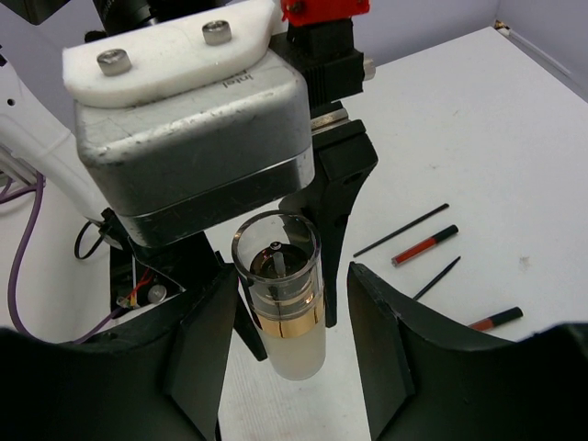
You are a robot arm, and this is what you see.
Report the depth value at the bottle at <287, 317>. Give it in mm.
148 millimeters or so.

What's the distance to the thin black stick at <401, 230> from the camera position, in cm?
That's 52.6 centimeters.

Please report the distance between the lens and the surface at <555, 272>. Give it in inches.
Around 17.9 inches.

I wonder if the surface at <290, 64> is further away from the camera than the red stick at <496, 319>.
nope

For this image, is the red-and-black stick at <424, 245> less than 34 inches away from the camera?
yep

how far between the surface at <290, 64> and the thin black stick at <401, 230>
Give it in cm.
My estimate is 48.8 centimeters.

